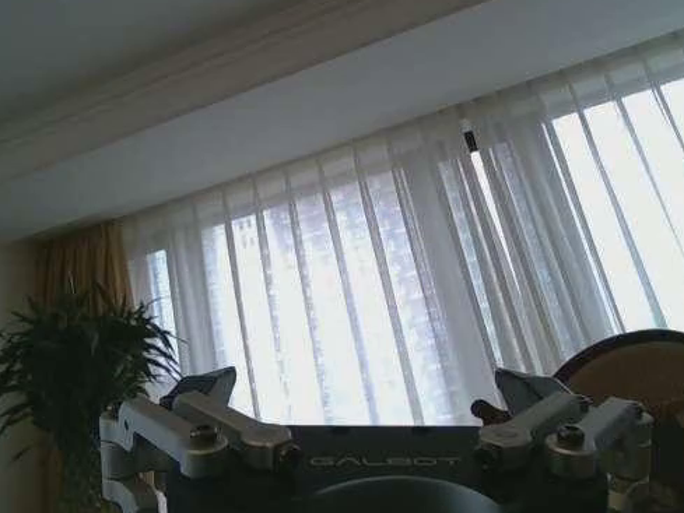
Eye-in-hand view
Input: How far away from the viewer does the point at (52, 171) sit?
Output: 229.7 cm
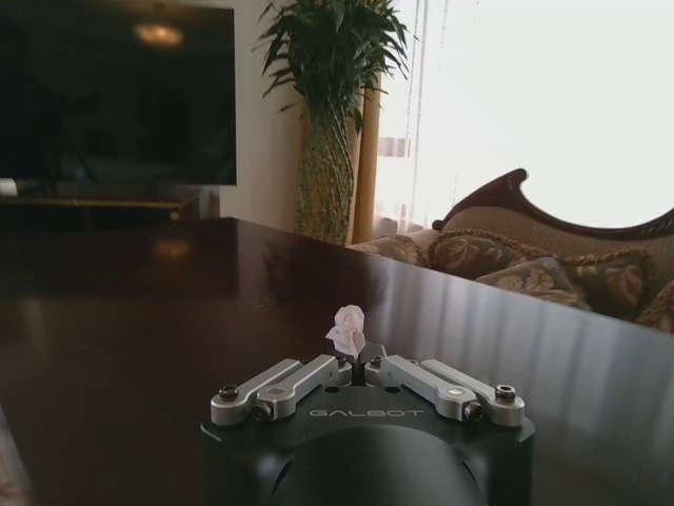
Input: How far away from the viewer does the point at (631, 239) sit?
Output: 135.9 cm
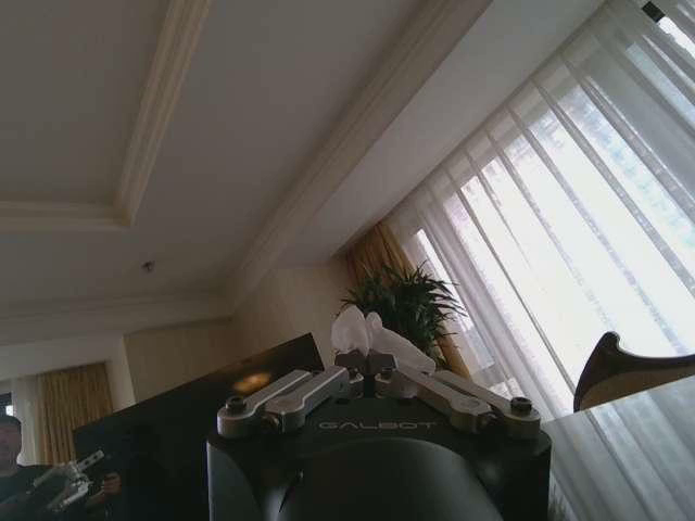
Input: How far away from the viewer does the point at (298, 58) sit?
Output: 189.9 cm
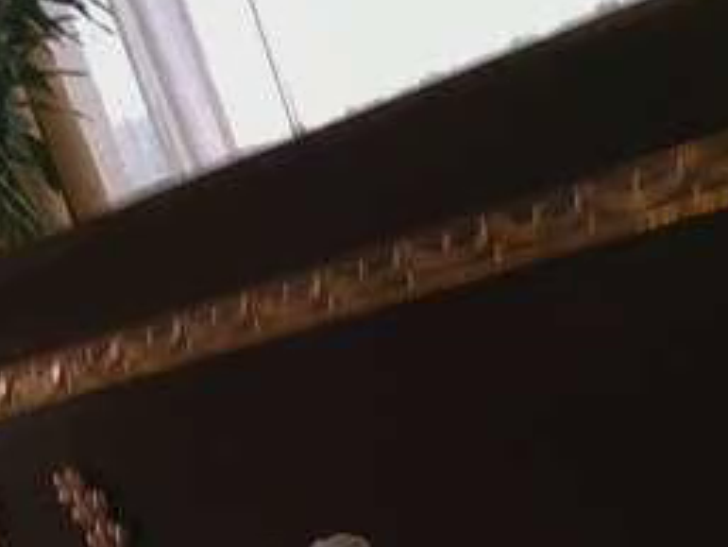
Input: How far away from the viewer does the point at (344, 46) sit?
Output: 262.8 cm
